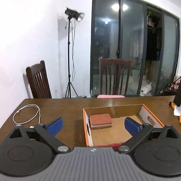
What's the z-distance of pixel <84, 20> from the camera? Tell me briefly.
Around 1565 mm.
Give me the range from the camera to the brown table at <69, 107>. Tell me briefly.
609 mm or so.
How far is the reddish-brown sponge at <100, 121> from where the picture was taken? Tell me briefly.
450 mm, roughly.
Can you tell how much farther the camera is from pixel <92, 94> than from pixel <121, 35>? Tell me briefly.
Looks like 457 mm.
Distance between the brown table at <69, 107> and the reddish-brown sponge at <100, 121> please
Tell me briefly.
Around 237 mm.
